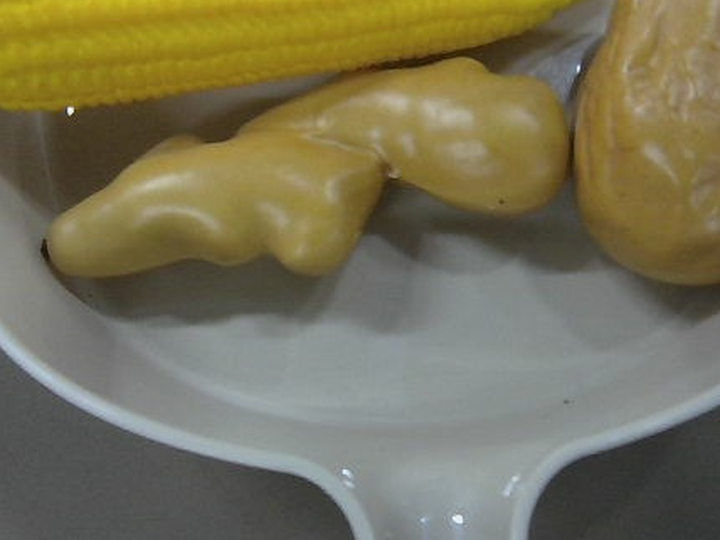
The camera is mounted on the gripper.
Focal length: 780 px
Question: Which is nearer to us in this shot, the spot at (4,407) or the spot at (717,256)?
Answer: The spot at (717,256)

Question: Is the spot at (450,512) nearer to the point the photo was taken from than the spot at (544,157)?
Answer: Yes

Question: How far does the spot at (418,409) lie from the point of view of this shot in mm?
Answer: 201 millimetres

